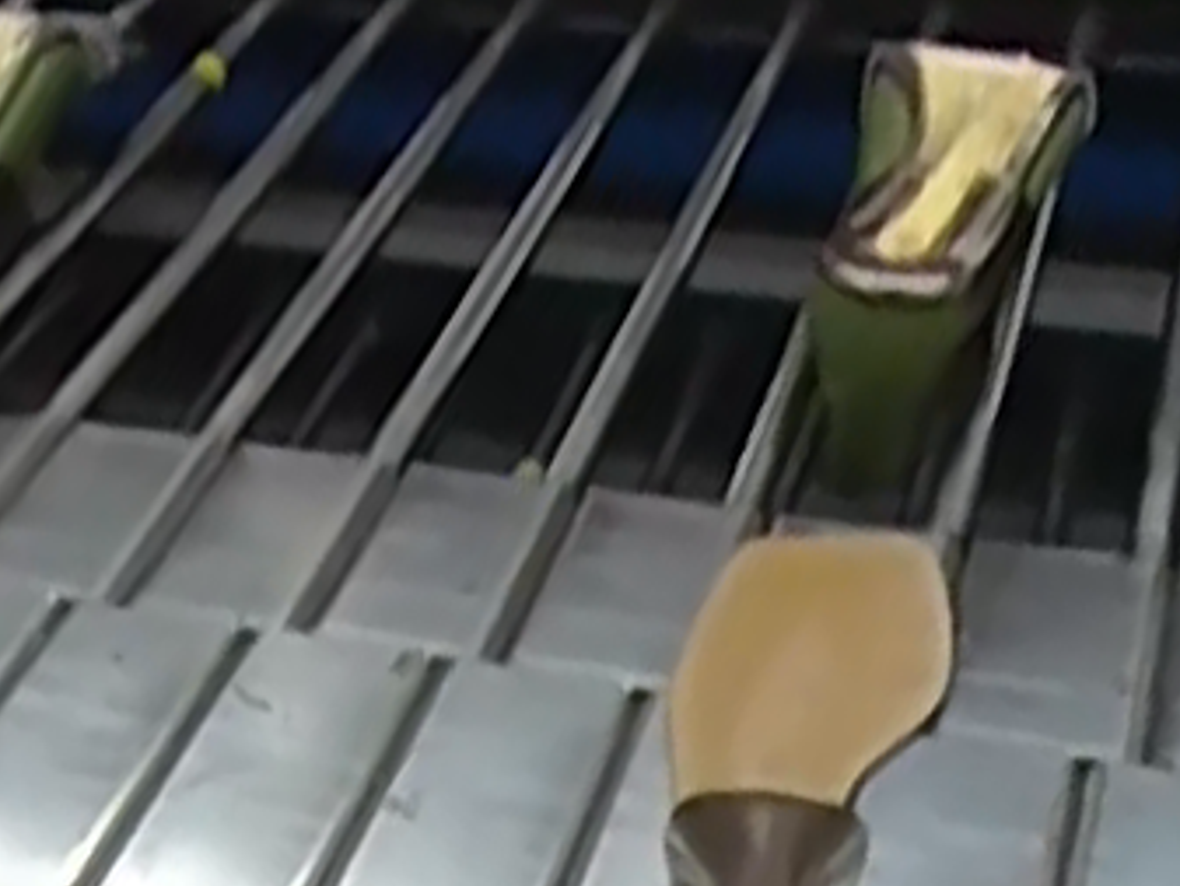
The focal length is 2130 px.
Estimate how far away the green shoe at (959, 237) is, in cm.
77.1
